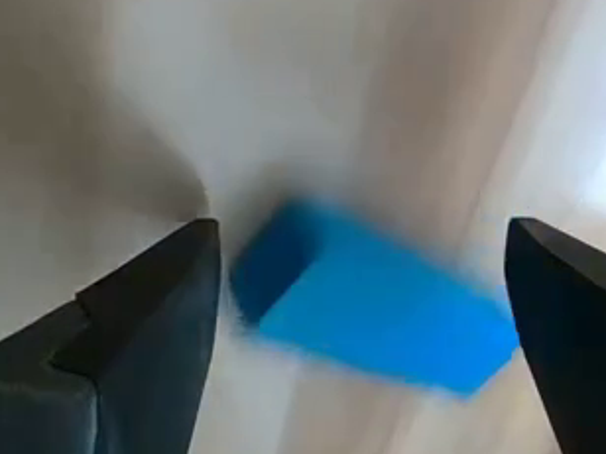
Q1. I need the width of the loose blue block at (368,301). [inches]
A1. My estimate is 1.1 inches.

